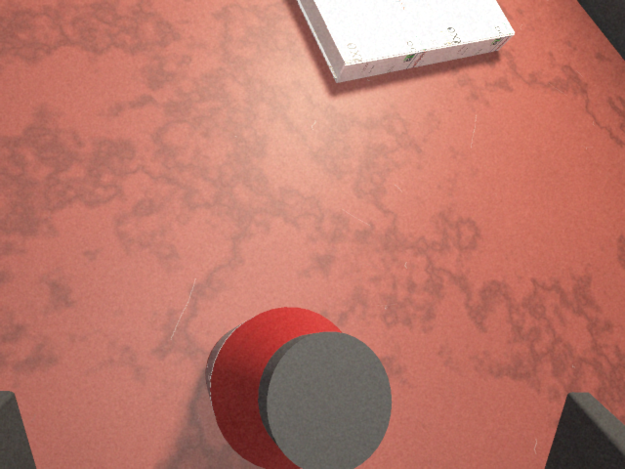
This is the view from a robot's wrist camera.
1. Tell me how far into the scene the bottle at pixel (298, 392) sits, measured from the camera. In millimeters, please. Reply in plain English.
Depth: 83 mm.
2. Report the depth value at point (538, 256). In millimeters, please. Reply in plain English.
That's 296 mm.
3. Looking at this photo, what's the depth of point (347, 344) in millimeters? Reply in plain English.
It's about 90 mm away.
4. Using depth, how far is point (609, 177) from the bottle at pixel (298, 392) in millimeters? Reply in plain English.
Around 394 mm, point to point.
5. farther from camera: point (97, 124) than point (609, 177)?
No
6. From where this photo was taken, how far away is point (153, 402) in millimeters? Reply in plain English.
Close to 194 mm.
